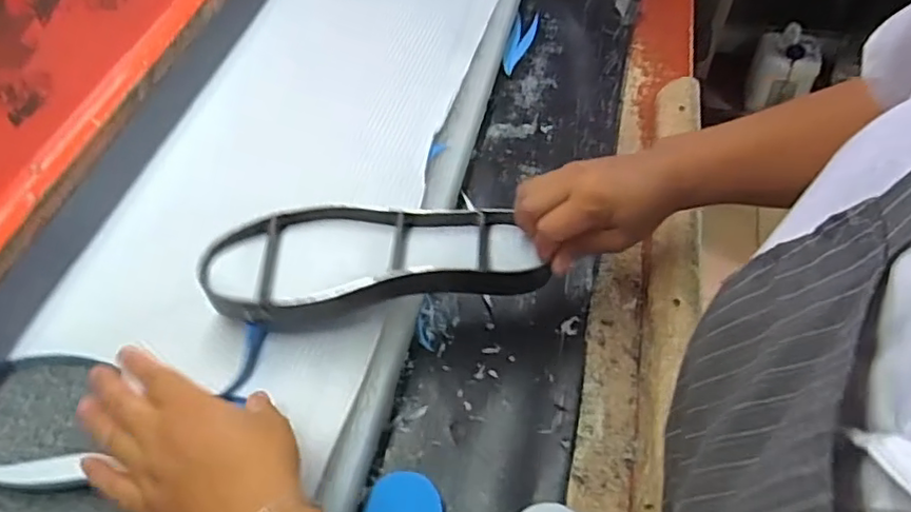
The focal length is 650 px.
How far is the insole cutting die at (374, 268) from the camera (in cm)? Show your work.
Opposite edges: (198, 283), (524, 234)
Real size ≈ 25.9 cm
Size in pixels = √((524 − 198)² + (283 − 234)²) = 330 px
Distance from the camera = focal length × real size ÷ size in pixels = 650 × 25.9 ÷ 330 = 51.0 cm
